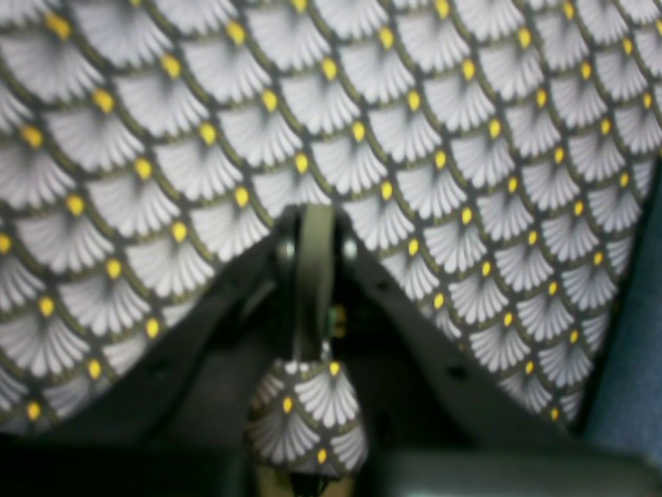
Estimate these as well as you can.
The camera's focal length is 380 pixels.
**Question:** From this vantage point, how far off is point (36, 226) in cm?
**Answer:** 13.5 centimetres

**Question:** Point (309, 356): more than 6 centimetres from the lens or not?
**Answer:** Yes

**Question:** Point (411, 166) — depth in cm?
**Answer:** 16.6 centimetres

**Question:** Is point (508, 162) less than 30 centimetres away from where the picture was taken?
**Answer:** Yes

**Question:** From the camera, how far is point (473, 61) in cm?
**Answer:** 16.9 centimetres

**Question:** What's the as-the-crow-flies distance from point (309, 356) to point (401, 25) in cm?
**Answer:** 14.1 centimetres

**Question:** From where this photo was taken, how far away is point (401, 25) in cm?
**Answer:** 16.1 centimetres

**Question:** How much is the distance from point (508, 162) to point (473, 61) in cm?
**Answer:** 4.7 centimetres

